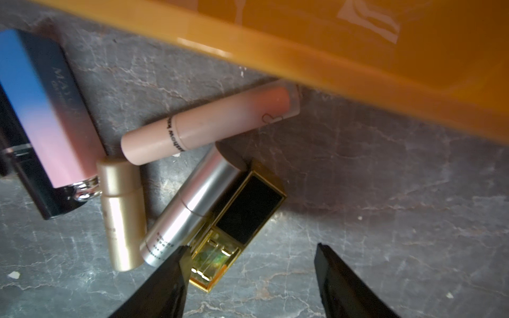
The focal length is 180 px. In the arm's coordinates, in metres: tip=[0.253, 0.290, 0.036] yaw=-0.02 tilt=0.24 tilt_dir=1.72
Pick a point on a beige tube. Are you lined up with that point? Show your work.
Beige tube: at (234, 115)
Spot straight below the gripper: (252, 250)
Error right in the picture ≈ -0.009 m
Error up in the picture ≈ 0.069 m
Picture right, in the arm's axes = (cos(yaw), sin(yaw)) = (cos(-0.02), sin(-0.02)) = (1.000, -0.020)
Picture up, in the arm's axes = (-sin(yaw), cos(yaw)) = (0.020, 1.000)
Move = error right × picture right + error up × picture up = -0.009 × (1.000, -0.020) + 0.069 × (0.020, 1.000) = (-0.008, 0.069) m
Target = tip + move = (0.253, 0.290) + (-0.008, 0.069) = (0.245, 0.359) m
Distance to move = √((-0.008)² + 0.069²) = 0.069 m
Lined up (within 0.02 m)? 0.069 ≥ 0.02, so no
